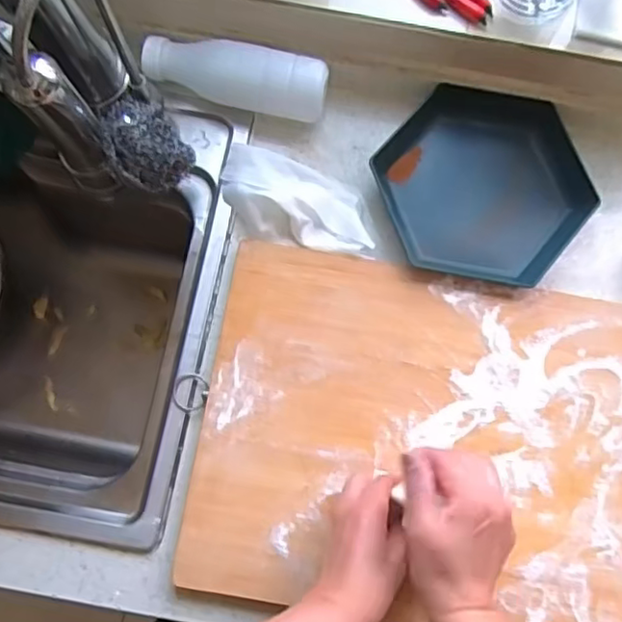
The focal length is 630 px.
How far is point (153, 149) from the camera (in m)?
0.536
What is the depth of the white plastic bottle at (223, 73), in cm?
60.8
